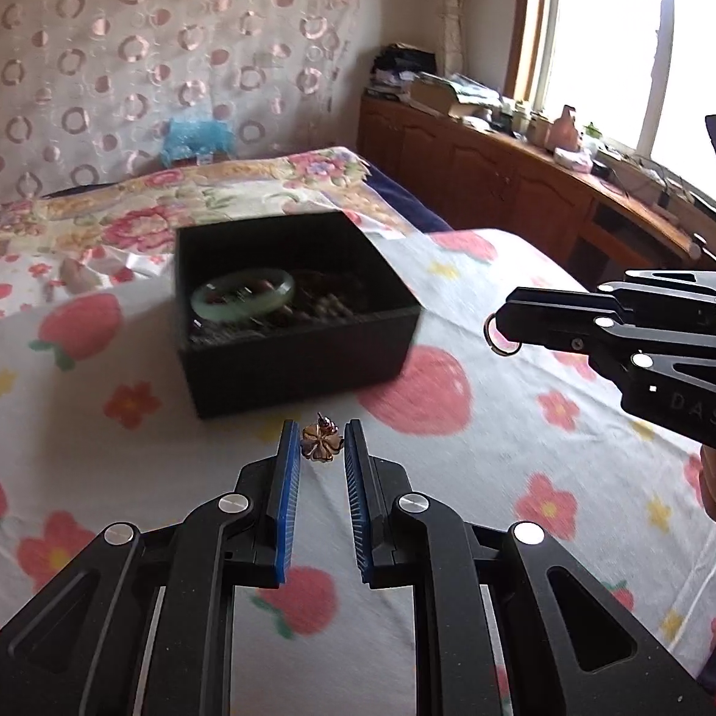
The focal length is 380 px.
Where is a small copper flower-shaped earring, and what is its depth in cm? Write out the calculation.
Position in the image: (322, 443)
Opposite edges: (305, 426), (335, 455)
Span in pixels = √((335 − 305)² + (455 − 426)²) = 42 px
Physical span ≈ 1.5 cm
Distance from the camera = focal length × physical span / span in pixels = 380 × 1.5 / 42 = 13.6 cm
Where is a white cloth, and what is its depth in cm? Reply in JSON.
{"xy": [507, 460], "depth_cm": 19.2}
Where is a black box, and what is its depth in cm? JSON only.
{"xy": [300, 345], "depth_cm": 18.2}
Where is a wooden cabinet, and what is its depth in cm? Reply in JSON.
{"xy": [507, 180], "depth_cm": 126.5}
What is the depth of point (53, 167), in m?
1.41
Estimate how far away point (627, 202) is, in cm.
90.3
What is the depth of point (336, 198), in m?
1.12
